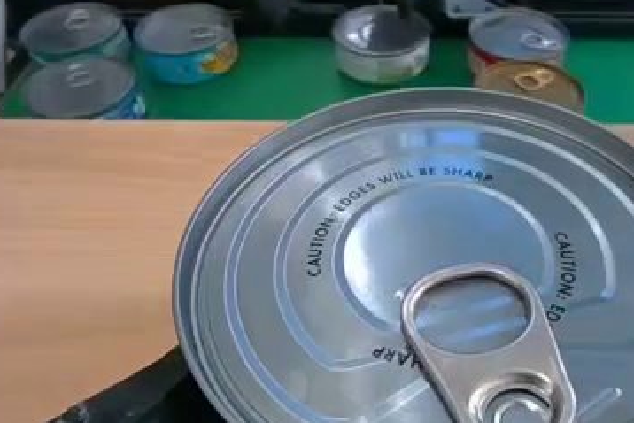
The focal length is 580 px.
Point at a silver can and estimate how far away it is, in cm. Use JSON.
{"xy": [448, 287], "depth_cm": 8.9}
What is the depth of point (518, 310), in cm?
8.6
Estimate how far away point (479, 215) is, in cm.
9.6
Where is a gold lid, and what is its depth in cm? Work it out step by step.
Location: (535, 80)
Opposite edges: (483, 69), (583, 93)
Apparent span = sqrt((583 - 483)^2 + (93 - 69)^2) = 103 px
Actual span ≈ 8.4 cm
Depth = focal length * actual span / apparent span = 580 * 8.4 / 103 = 47.3 cm
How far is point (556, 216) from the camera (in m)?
0.10
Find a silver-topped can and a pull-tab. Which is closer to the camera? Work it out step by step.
Silver-topped can: pixel (71, 30), depth ≈ 50.6 cm
Pull-tab: pixel (503, 388), depth ≈ 7.8 cm
Depths: 7.8 < 50.6
Answer: pull-tab
